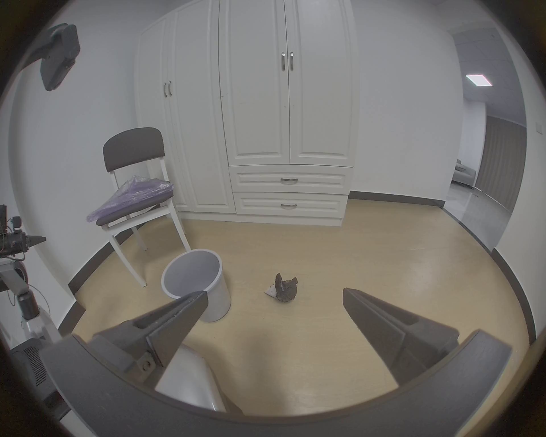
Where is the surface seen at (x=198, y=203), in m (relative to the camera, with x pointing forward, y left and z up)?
(1.113, 0.598, 0.127)

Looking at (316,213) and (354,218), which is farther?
(354,218)

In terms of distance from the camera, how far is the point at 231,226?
44.23 inches

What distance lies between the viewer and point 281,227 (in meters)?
1.08

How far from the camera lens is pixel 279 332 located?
47.5cm

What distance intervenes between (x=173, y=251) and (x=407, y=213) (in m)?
2.09

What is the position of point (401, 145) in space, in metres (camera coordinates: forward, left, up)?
(1.078, -1.270, 0.730)

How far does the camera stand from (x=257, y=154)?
0.86 m

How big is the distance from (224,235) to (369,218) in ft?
3.88

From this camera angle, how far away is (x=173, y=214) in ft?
2.03

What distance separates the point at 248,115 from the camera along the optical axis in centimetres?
74.1

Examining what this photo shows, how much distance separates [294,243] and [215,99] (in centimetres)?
101.6

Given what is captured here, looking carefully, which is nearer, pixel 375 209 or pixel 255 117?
pixel 255 117

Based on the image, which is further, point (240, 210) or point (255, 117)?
point (240, 210)

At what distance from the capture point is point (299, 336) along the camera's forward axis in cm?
45.8

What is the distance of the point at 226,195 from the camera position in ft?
3.42

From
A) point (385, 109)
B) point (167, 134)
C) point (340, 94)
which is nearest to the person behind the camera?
point (340, 94)

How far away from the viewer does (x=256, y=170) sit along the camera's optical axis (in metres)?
0.91

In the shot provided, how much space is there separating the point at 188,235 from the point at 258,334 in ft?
2.83

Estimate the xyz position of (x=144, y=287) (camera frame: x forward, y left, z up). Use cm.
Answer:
(61.2, 71.9, -38.0)

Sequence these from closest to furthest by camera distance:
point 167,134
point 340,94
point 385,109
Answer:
point 340,94 → point 167,134 → point 385,109

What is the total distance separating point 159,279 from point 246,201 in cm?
74.5

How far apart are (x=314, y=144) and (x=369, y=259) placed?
0.74 m
